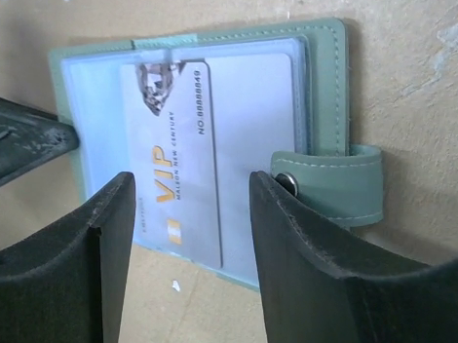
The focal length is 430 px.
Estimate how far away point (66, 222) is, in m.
0.097
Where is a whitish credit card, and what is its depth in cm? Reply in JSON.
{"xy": [166, 88], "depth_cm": 17.5}
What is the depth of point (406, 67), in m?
0.124
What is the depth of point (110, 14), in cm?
20.7
